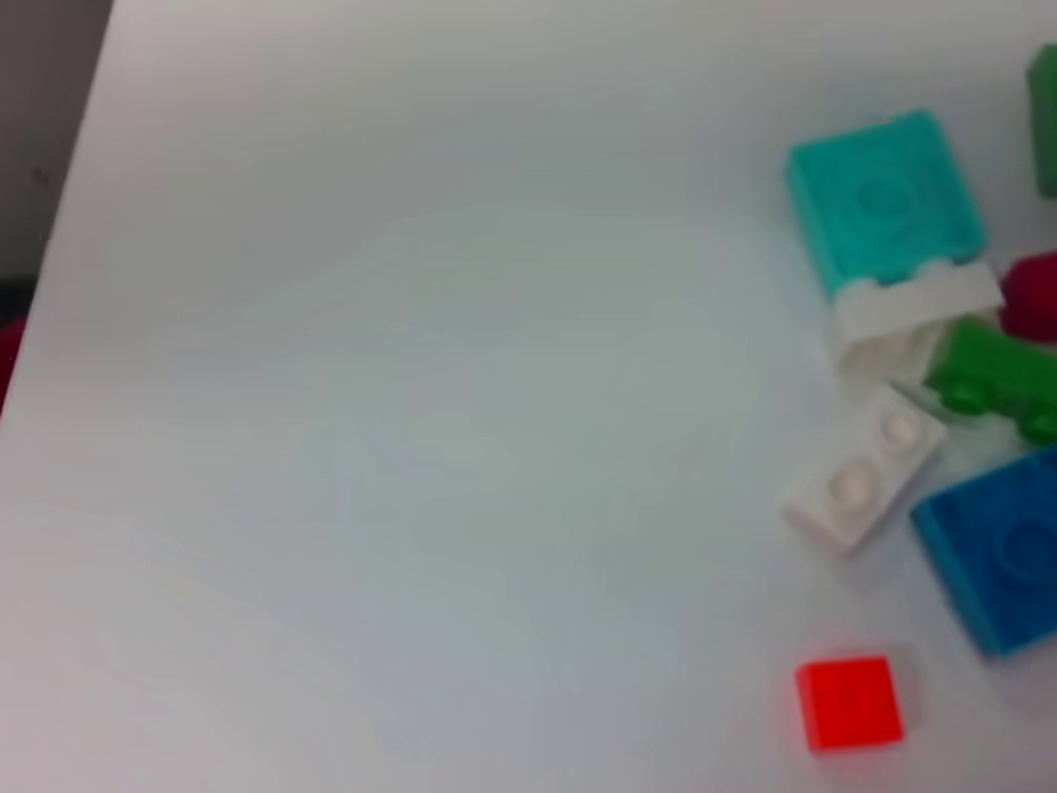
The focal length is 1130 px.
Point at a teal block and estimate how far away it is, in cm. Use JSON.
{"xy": [883, 197], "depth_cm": 23.9}
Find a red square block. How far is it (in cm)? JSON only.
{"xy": [851, 702], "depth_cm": 21.2}
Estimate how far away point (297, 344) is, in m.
0.245
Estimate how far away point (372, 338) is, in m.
0.245
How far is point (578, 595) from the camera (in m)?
0.227
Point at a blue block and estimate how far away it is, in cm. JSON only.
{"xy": [1022, 548], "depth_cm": 21.8}
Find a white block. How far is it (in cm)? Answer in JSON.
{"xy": [864, 480], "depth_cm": 22.2}
